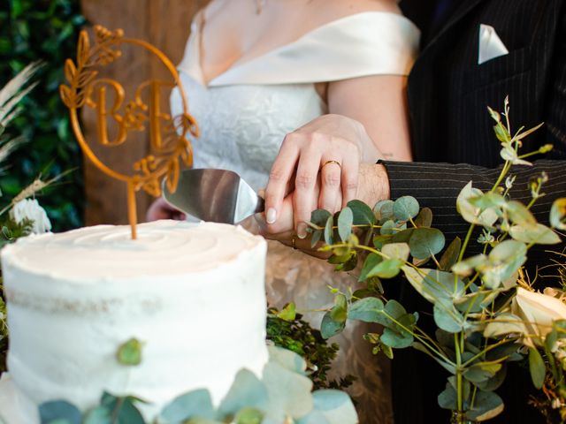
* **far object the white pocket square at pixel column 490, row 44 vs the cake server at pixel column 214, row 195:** white pocket square
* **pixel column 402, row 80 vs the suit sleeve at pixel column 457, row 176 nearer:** suit sleeve at pixel column 457, row 176
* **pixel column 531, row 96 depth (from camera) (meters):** 1.25
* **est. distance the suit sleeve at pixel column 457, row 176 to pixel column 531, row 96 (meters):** 0.25
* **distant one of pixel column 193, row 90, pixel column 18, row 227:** pixel column 193, row 90
